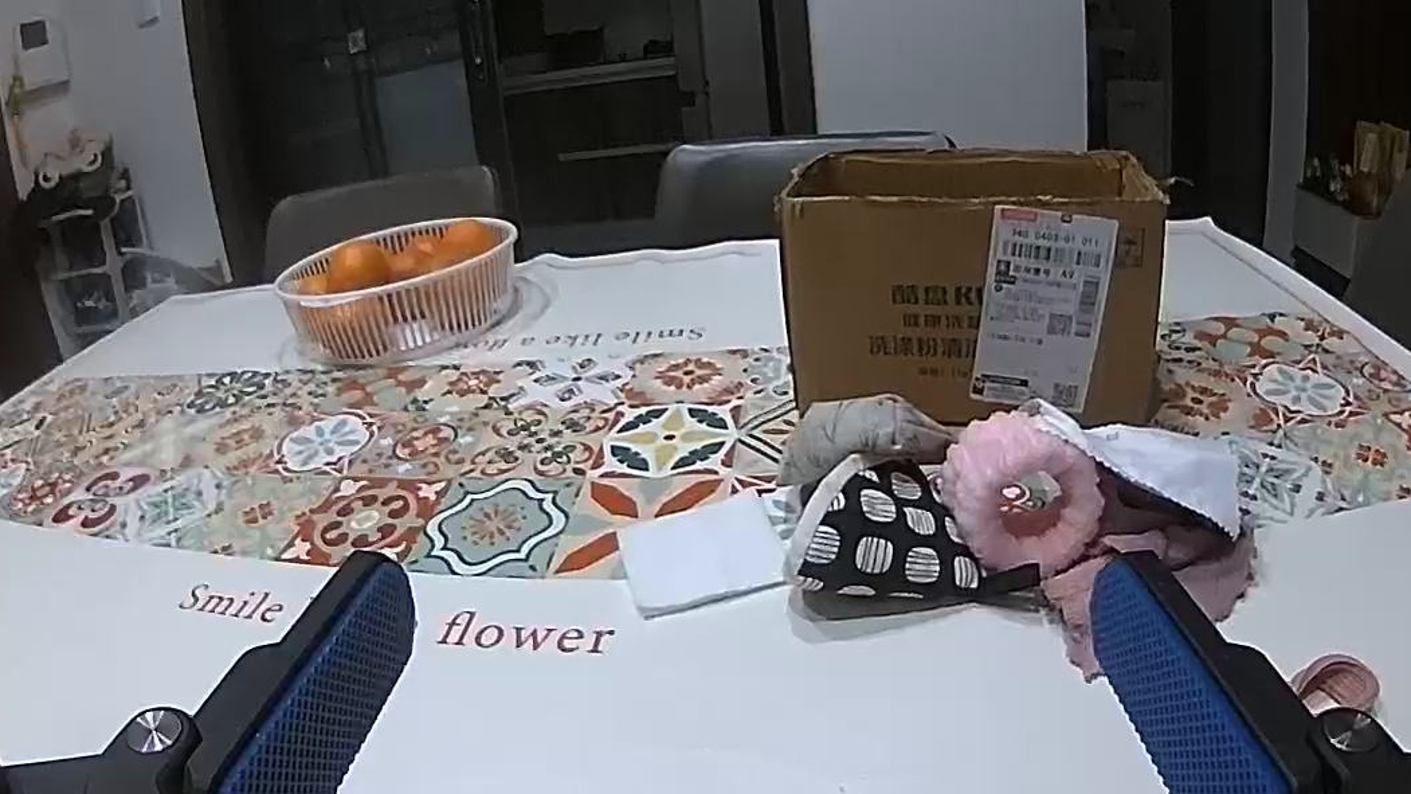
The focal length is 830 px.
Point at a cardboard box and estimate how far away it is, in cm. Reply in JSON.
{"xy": [898, 242], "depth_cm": 48.1}
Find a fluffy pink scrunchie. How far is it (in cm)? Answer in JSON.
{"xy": [996, 454], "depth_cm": 36.2}
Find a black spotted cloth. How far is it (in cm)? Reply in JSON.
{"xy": [877, 527], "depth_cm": 36.0}
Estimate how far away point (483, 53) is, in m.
1.770
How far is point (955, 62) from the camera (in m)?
1.627
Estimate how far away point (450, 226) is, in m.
0.840
